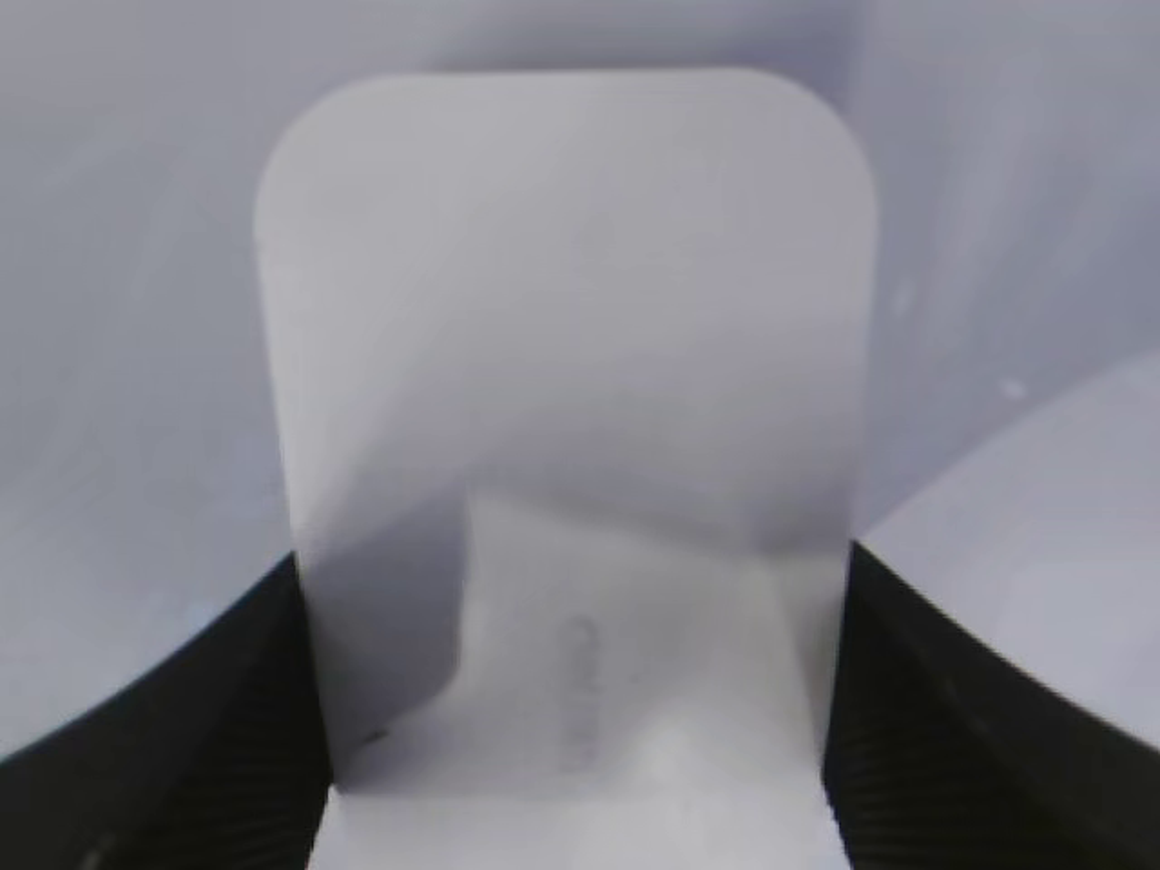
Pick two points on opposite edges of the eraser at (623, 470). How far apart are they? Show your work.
Actual span ≈ 6.1 cm
Endpoints: (285, 470), (856, 470)
Span in the image = 856 - 285 = 571 px
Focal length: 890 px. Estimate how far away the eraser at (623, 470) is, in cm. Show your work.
Distance = focal length · actual span / span in the image = 890 · 6.1 / 571 = 9.5 cm
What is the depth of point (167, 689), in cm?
8.1
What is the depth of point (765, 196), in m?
0.09
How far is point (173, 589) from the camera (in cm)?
14.2
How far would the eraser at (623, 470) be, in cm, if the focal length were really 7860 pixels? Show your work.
Distance = focal length · actual span / span in the image = 7860 · 6.1 / 571 = 84.0 cm
